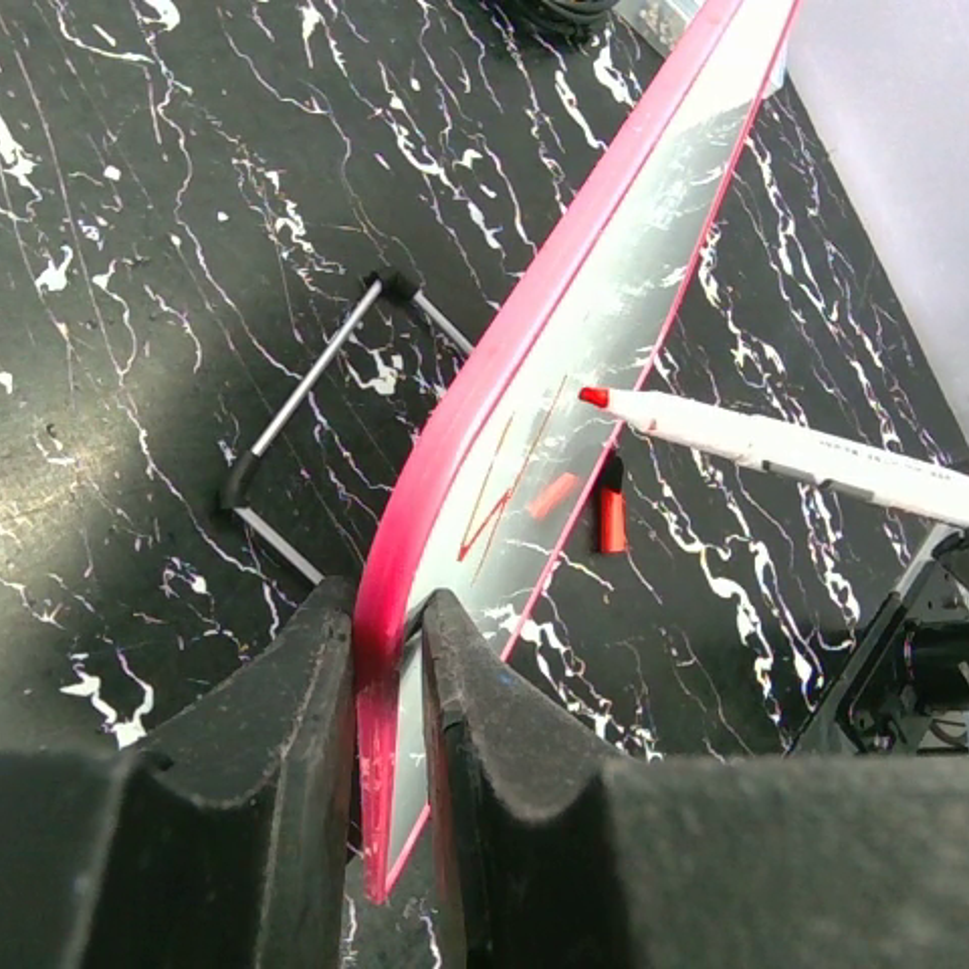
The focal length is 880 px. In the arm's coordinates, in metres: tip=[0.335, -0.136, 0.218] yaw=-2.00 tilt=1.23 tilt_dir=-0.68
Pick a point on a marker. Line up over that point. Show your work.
Marker: pixel (758, 443)
Where the gripper would land: (73, 668)
Error right in the picture ≈ 0.056 m
Error up in the picture ≈ 0.028 m
Picture right, in the arm's axes = (cos(yaw), sin(yaw)) = (cos(-2.00), sin(-2.00)) = (-0.416, -0.909)
Picture up, in the arm's axes = (-sin(yaw), cos(yaw)) = (0.909, -0.416)
Move = error right · picture right + error up · picture up = 0.056 · (-0.416, -0.909) + 0.028 · (0.909, -0.416) = (0.002, -0.063) m
Goal = tip + move = (0.335, -0.136) + (0.002, -0.063) = (0.337, -0.199) m
Length of the move = √(0.002² + (-0.063)²) = 0.063 m
Lined up to begin with (within 0.02 m)? 0.063 ≥ 0.02, so no
